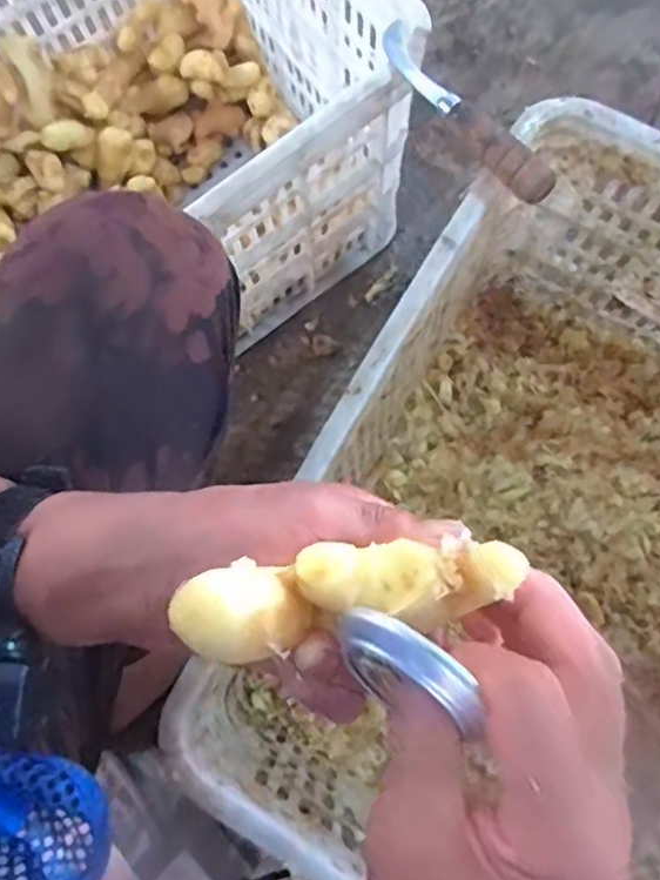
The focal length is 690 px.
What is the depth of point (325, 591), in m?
0.224
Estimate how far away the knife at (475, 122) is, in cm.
48.6
